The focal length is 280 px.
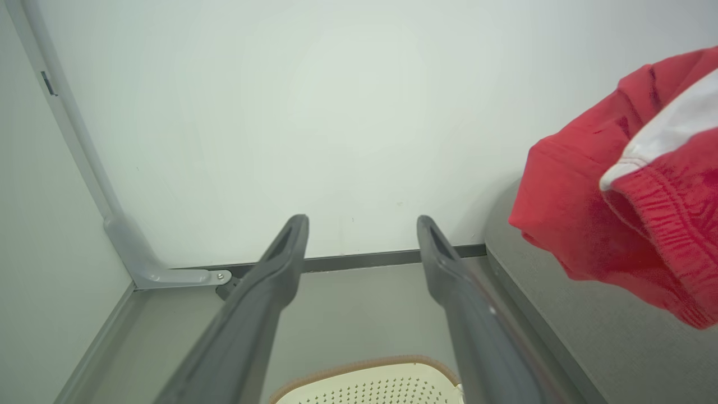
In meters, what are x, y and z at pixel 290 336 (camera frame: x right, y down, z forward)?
(-0.159, 0.282, 0.620)

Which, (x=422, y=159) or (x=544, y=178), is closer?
(x=544, y=178)

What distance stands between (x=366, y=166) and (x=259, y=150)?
23.4 centimetres

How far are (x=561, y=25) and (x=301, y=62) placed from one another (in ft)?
1.698

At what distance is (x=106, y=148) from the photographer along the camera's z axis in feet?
1.678

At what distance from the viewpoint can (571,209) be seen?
169mm

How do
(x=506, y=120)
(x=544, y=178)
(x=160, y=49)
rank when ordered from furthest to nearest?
(x=506, y=120) > (x=160, y=49) > (x=544, y=178)

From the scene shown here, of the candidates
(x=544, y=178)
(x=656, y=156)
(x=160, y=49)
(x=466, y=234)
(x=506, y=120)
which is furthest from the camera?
(x=466, y=234)

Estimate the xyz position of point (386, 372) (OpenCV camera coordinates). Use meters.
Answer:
(0.045, 0.265, 0.450)

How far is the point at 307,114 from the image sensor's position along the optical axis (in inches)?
21.42

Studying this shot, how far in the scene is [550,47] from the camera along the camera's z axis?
540 millimetres

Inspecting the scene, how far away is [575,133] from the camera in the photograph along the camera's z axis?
0.183 meters

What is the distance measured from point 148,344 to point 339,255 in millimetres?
484

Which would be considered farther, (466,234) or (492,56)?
(466,234)

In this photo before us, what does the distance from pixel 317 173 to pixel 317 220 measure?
0.130 m

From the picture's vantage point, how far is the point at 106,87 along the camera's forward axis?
456mm

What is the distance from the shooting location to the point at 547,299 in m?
0.543

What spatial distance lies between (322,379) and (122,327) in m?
0.487

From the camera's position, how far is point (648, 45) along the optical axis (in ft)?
1.829

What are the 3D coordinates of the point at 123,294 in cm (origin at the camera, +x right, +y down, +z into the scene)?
(-52.9, 18.0, 58.7)

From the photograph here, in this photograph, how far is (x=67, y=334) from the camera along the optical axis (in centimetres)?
43.8

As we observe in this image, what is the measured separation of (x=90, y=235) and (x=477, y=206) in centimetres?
88.5

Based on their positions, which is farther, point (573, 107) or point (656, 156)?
point (573, 107)
